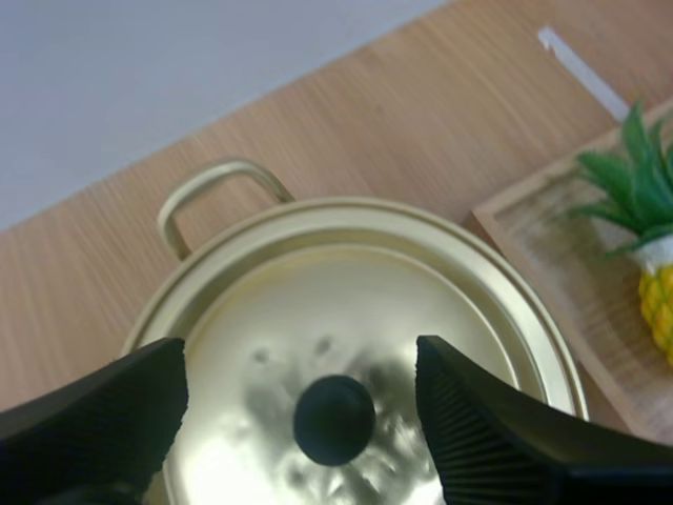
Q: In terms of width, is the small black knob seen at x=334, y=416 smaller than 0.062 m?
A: Yes
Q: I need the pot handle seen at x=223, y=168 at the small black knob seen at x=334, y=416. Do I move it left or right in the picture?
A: Right
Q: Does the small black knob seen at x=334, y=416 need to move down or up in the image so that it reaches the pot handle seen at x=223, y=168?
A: Up
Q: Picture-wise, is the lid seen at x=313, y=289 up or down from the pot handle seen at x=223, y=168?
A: Down
